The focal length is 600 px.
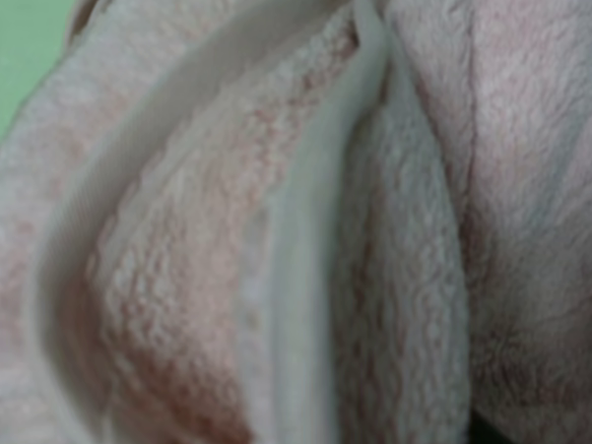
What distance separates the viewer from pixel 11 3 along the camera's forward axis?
197mm

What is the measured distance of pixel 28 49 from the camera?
0.651 ft

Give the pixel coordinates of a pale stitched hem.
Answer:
(311, 270)

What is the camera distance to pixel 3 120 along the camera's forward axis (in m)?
0.20

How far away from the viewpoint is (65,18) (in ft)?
0.65

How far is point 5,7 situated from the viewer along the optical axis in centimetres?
19.8

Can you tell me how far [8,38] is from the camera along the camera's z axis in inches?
7.82

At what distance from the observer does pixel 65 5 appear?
19.7cm
